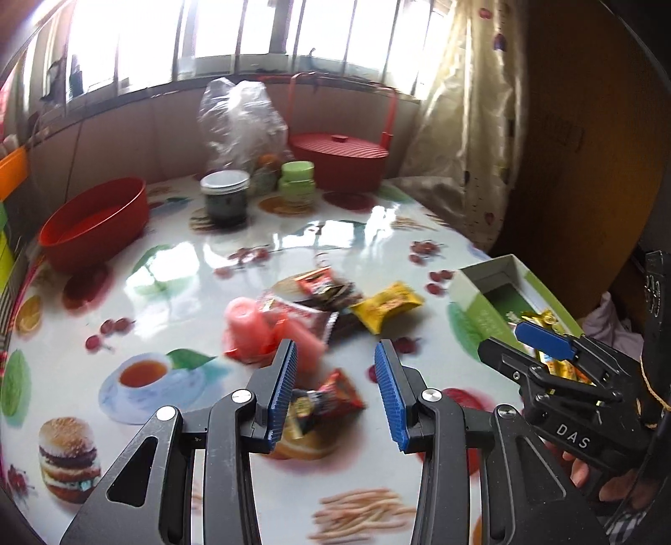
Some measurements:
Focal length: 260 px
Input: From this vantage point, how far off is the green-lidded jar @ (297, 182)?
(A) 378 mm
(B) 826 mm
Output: A
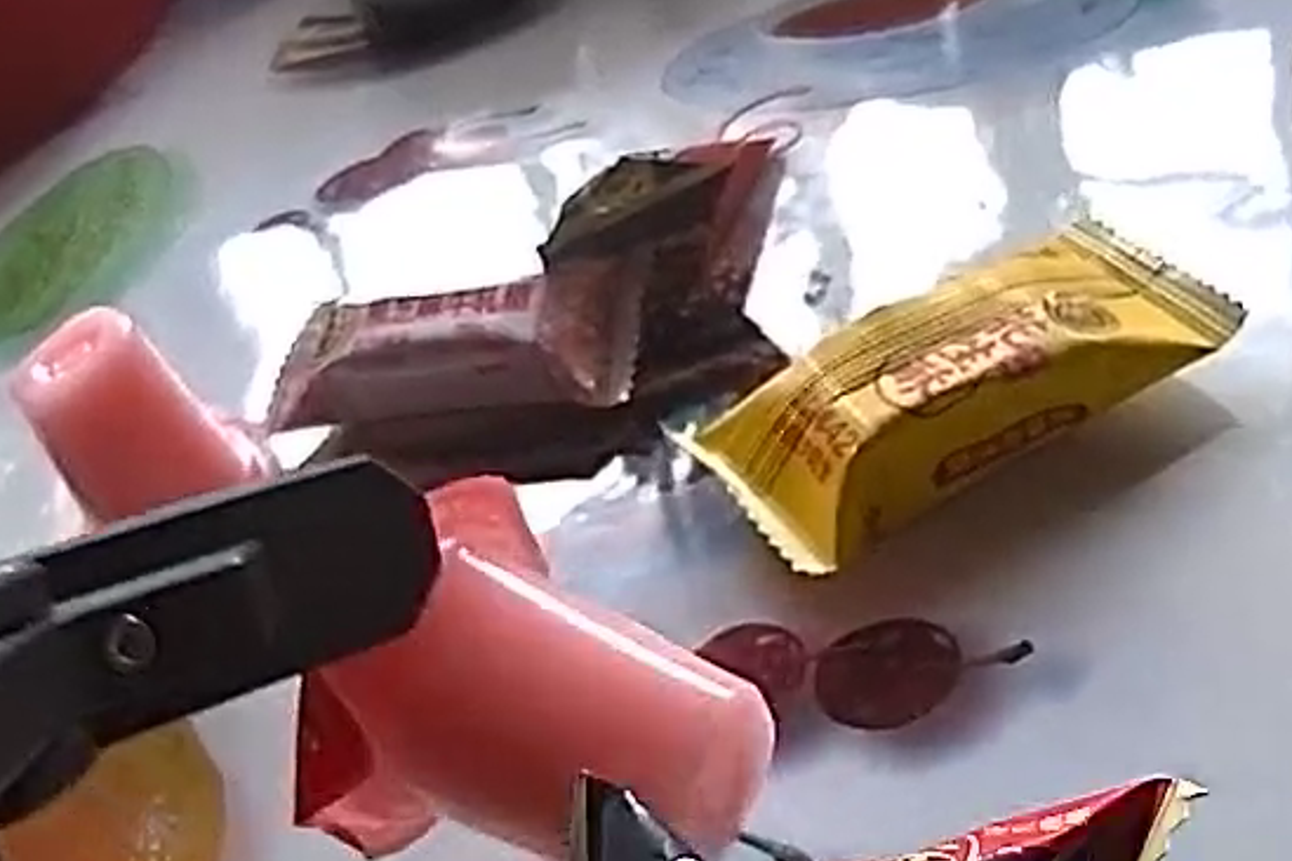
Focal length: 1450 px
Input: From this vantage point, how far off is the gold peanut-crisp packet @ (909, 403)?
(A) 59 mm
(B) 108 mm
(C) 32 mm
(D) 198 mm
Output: D
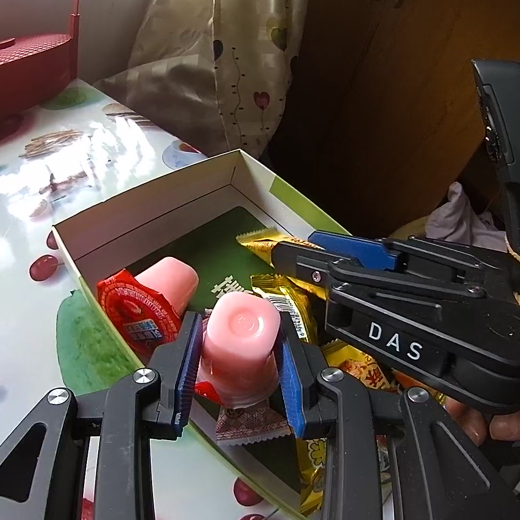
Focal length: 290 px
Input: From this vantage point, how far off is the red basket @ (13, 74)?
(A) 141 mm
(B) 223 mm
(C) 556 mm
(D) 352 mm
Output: B
